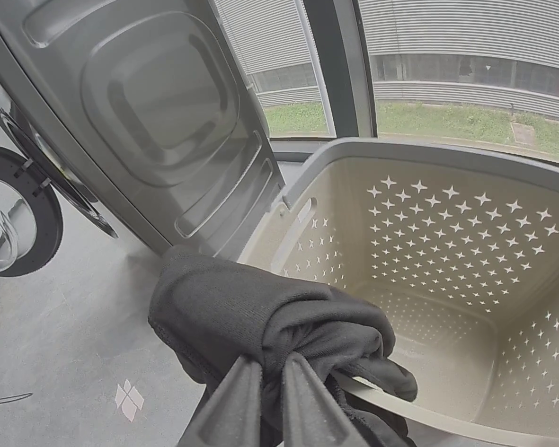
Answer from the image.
Measured from the camera, the basket at (x=472, y=162) is 23 centimeters away.
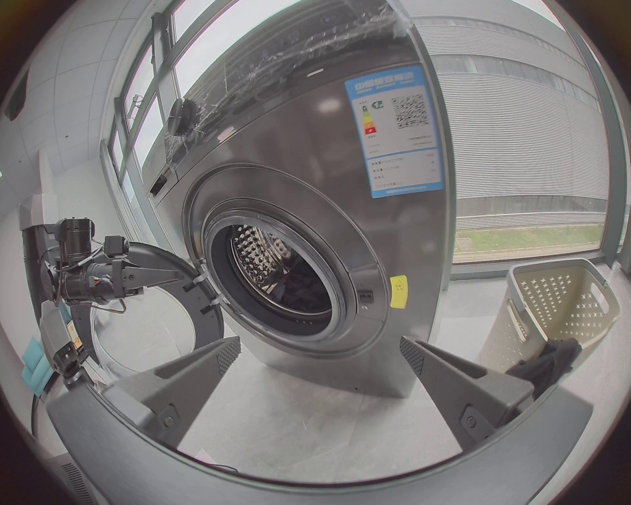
Measured from the camera, the point at (x=186, y=223) is 31 centimeters away.
